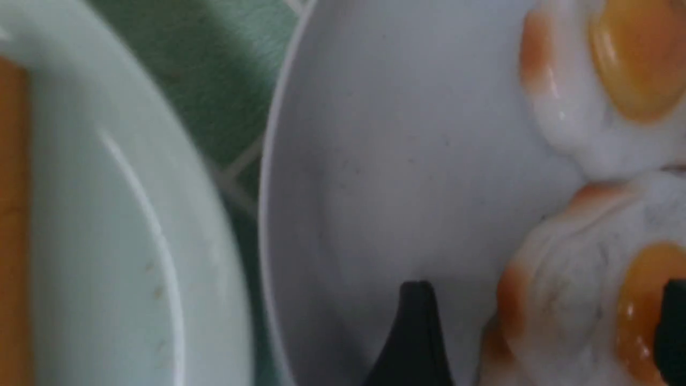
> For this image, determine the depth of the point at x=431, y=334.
0.093 meters.
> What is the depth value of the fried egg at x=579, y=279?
0.114 meters.
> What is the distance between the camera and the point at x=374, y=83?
0.112 meters.
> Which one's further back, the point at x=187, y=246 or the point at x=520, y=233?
The point at x=520, y=233.
